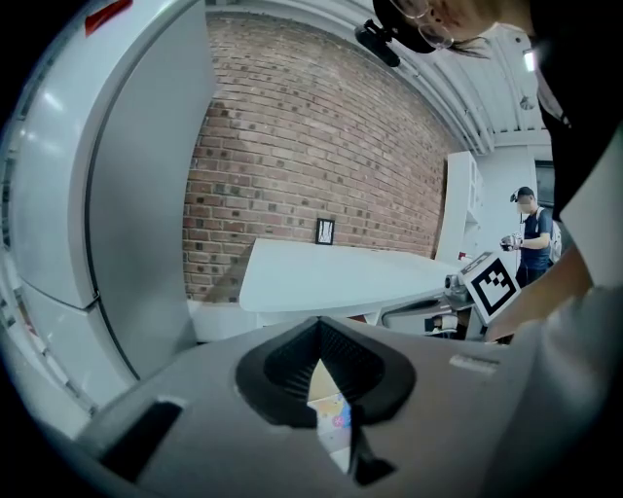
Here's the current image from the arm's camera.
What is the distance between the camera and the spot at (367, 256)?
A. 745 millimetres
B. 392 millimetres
A.
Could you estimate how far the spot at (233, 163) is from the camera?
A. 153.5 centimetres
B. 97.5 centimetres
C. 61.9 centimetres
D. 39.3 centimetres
C.
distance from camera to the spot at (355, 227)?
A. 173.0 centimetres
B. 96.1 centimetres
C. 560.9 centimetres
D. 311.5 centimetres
B.
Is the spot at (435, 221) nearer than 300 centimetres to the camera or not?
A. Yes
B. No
A.
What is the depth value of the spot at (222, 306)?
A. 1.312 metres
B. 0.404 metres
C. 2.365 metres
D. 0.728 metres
D.
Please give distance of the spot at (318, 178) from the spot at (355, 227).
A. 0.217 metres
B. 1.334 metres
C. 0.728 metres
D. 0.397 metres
D.
